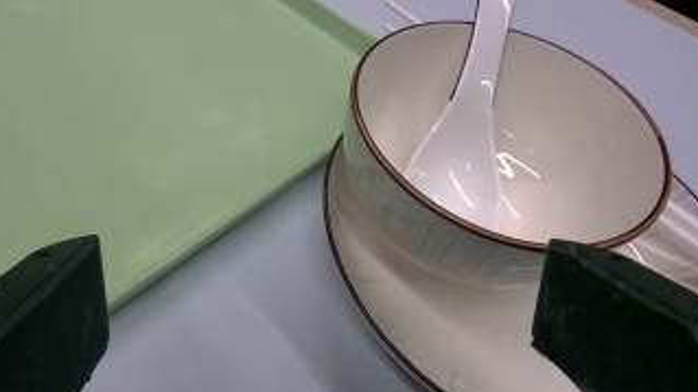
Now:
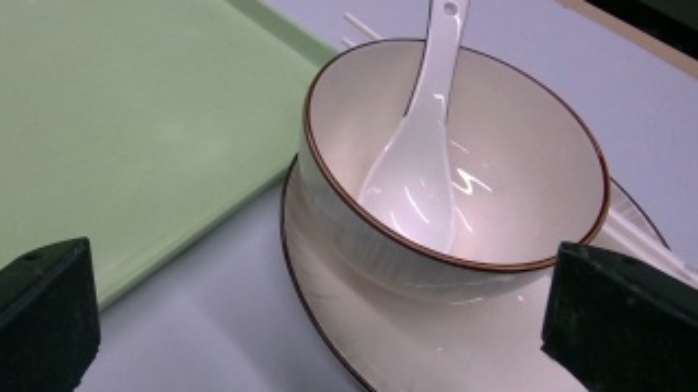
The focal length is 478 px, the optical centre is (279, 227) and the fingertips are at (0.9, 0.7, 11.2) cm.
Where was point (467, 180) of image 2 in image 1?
[513, 166]
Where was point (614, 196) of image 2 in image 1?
[674, 184]
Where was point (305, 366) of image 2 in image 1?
[347, 349]
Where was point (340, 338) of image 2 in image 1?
[384, 321]
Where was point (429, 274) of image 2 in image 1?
[480, 256]
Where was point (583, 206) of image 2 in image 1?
[639, 193]
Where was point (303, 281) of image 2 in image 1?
[347, 264]
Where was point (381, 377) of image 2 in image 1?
[425, 361]
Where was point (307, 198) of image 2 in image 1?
[352, 180]
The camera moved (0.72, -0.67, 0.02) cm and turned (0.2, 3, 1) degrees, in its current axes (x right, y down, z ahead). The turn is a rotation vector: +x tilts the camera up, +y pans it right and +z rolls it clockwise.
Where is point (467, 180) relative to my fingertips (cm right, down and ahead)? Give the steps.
Same point in image 1: (513, 166)
Lens distortion: small
Without the rotation = (513, 166) rotated by (-0.2, -3, -1) degrees = (482, 165)
Disparity in x = 482 − 467 = 15 px
Pixels from centre = 482 − 279 = 203 px
Depth = (focal length × move right − pixels from centre × move ahead) / disparity = (478 × 0.72 − 203 × 0.02) / 15 = (344.16 − 4.06) / 15 = 340.1 / 15 = 22.7 cm
Right of the camera = (x − centre x) × depth / focal length = (467 − 279) × 22.7 / 478 = 8.9 cm
Down from the camera = (y − centre y) × depth / focal length = (180 − 227) × 22.7 / 478 = -2.2 cm
Offset = (right, down, depth) − fingertips = (8.9, -2.2, 22.7) − (0.9, 0.7, 11.2) = (8.0, -2.9, 11.5) cm
Would the fingertips close on that exact spot? no
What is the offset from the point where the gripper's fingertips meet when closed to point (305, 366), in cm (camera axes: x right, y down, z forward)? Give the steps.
Same point in image 1: (347, 349)
Lens distortion: small
Without the rotation = (347, 349) rotated by (-0.2, -3, -1) degrees = (324, 349)
Disparity in x = 324 − 305 = 19 px
Pixels from centre = 324 − 279 = 45 px
Depth = (focal length × move right − pixels from centre × move ahead) / disparity = (478 × 0.72 − 45 × 0.02) / 19 = (344.16 − 0.9) / 19 = 343.26 / 19 = 18.1 cm
Right of the camera = (x − centre x) × depth / focal length = (305 − 279) × 18.1 / 478 = 1.0 cm
Down from the camera = (y − centre y) × depth / focal length = (366 − 227) × 18.1 / 478 = 5.3 cm
Offset = (right, down, depth) − fingertips = (1.0, 5.3, 18.1) − (0.9, 0.7, 11.2) = (0.1, 4.6, 6.9) cm
Would the fingertips close on that exact spot? no
